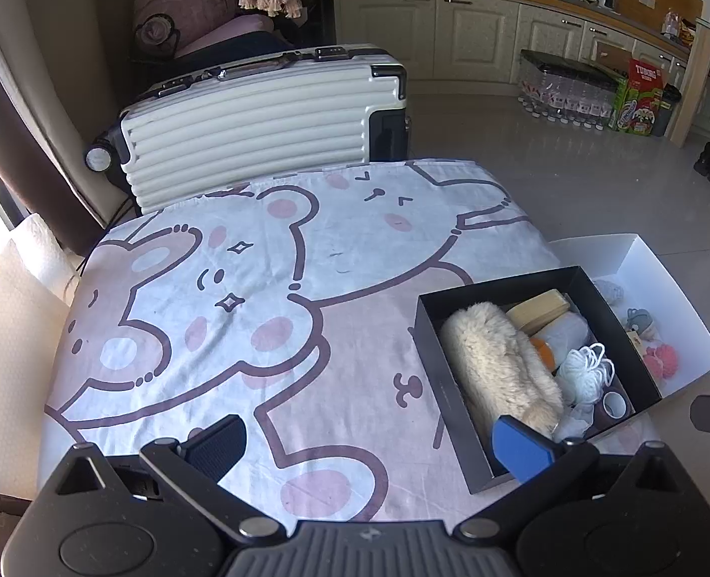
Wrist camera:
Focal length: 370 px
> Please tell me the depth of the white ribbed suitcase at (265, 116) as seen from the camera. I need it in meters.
Roughly 0.53 meters.
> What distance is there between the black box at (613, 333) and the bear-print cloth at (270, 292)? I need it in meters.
Roughly 0.39 meters.
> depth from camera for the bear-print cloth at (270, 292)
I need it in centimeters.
Roughly 45 centimeters.
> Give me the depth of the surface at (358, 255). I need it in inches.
Roughly 19 inches.
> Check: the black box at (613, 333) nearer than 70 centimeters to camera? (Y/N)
Y.
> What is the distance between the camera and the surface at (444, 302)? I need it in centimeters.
Roughly 35 centimeters.
